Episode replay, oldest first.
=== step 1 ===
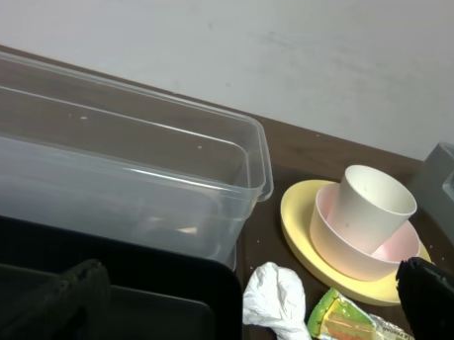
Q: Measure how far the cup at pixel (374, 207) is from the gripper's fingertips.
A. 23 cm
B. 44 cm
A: A. 23 cm
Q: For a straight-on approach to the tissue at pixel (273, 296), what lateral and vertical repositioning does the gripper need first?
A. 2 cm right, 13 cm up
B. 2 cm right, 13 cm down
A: B. 2 cm right, 13 cm down
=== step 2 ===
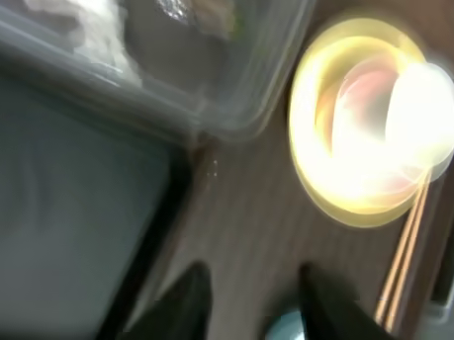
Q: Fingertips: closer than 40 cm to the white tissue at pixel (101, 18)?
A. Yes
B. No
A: A. Yes
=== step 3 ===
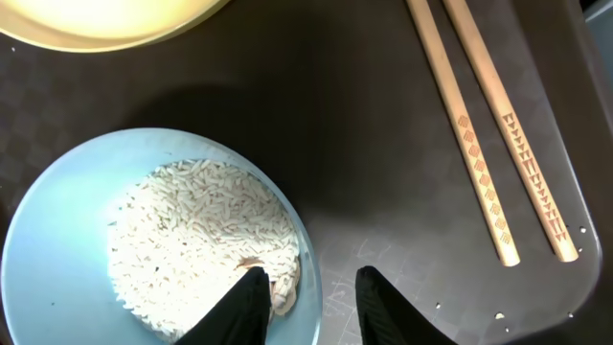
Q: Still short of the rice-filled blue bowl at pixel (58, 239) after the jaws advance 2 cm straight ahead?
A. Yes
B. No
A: A. Yes
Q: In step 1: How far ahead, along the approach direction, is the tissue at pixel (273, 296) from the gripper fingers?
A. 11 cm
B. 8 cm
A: A. 11 cm
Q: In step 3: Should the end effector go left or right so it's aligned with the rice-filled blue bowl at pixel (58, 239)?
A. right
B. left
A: B. left
